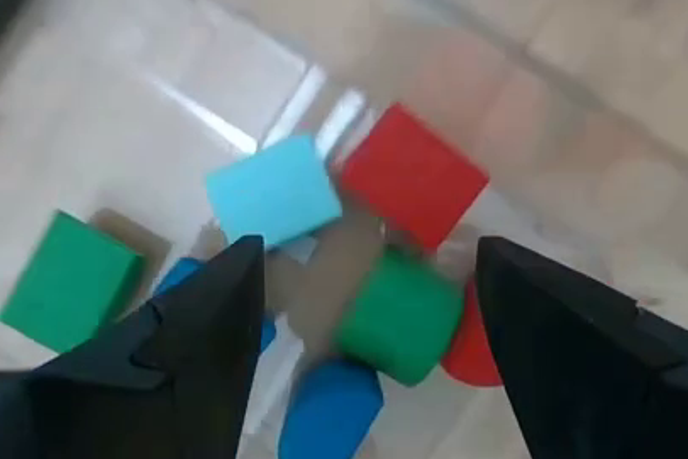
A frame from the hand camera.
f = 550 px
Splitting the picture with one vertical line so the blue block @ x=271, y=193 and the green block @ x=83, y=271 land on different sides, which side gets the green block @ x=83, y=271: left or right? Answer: left
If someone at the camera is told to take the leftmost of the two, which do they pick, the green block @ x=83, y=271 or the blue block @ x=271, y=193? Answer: the green block
